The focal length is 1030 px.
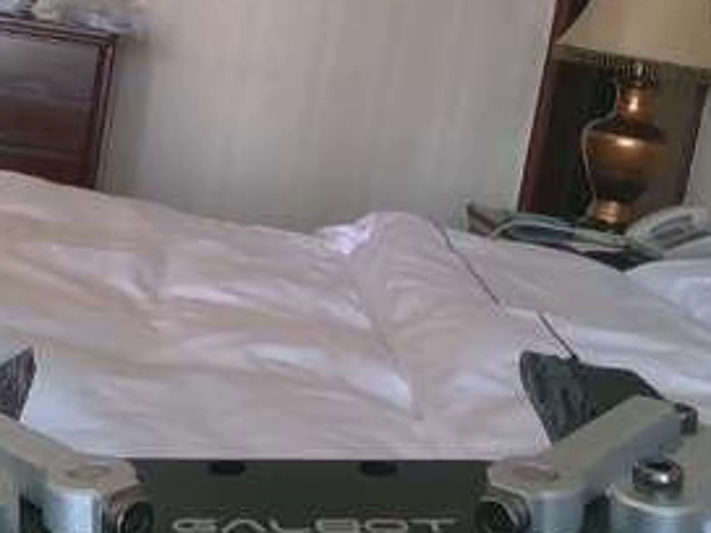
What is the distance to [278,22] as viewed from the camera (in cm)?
374.8

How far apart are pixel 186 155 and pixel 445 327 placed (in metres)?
2.795

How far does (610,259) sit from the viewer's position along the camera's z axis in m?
2.277

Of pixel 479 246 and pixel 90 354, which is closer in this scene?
pixel 90 354

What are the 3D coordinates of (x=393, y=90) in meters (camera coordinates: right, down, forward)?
(0.139, -0.673, 3.882)

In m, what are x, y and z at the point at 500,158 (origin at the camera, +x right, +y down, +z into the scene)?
(0.548, -0.425, 4.010)

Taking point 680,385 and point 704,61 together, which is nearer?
point 680,385

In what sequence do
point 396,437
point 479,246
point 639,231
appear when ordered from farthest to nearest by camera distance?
point 639,231 → point 479,246 → point 396,437

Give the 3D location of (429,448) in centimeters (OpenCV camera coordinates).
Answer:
(6.0, 15.2, 91.1)

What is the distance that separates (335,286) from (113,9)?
2.057 m

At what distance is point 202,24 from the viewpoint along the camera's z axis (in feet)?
12.139

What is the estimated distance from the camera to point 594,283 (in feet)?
5.326

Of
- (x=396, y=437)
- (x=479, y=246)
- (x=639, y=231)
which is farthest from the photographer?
(x=639, y=231)

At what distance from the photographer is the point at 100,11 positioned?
10.491 ft

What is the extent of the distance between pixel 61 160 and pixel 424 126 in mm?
1413

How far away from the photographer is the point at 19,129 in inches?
125.76

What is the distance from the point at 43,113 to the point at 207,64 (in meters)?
0.758

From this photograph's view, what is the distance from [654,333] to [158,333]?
0.541 m

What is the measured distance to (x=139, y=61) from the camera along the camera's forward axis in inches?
145.30

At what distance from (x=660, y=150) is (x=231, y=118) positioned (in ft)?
5.597

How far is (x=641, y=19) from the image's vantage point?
249.1cm

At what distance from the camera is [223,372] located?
0.989 meters
